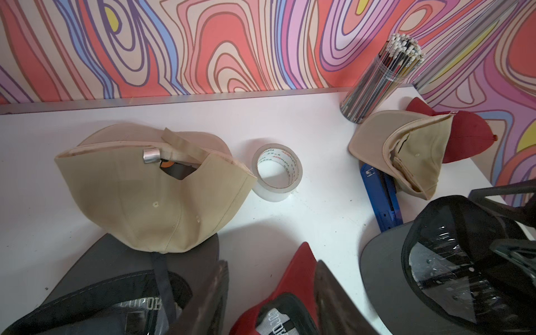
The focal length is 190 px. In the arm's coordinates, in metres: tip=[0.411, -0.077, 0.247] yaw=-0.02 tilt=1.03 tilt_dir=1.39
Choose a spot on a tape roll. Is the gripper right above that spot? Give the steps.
Tape roll: at (276, 152)
Going straight down, the gripper lands at: (230, 279)
Offset right in the image ≈ 0.067 m
Offset up in the image ≈ 0.206 m
Image right, in the arm's axes = (cos(yaw), sin(yaw)) = (cos(-0.02), sin(-0.02)) = (1.000, -0.020)
Image up, in the arm's axes = (-sin(yaw), cos(yaw)) = (0.020, 1.000)
Move = offset right * image right + offset up * image up = 0.067 * (1.000, -0.020) + 0.206 * (0.020, 1.000) = (0.071, 0.205) m
New position = tip + move = (0.411, -0.077) + (0.071, 0.205) = (0.482, 0.128) m
Length of the move = sqrt(0.071^2 + 0.205^2) = 0.217 m
Lined up (within 0.02 m)? 0.217 >= 0.02, so no
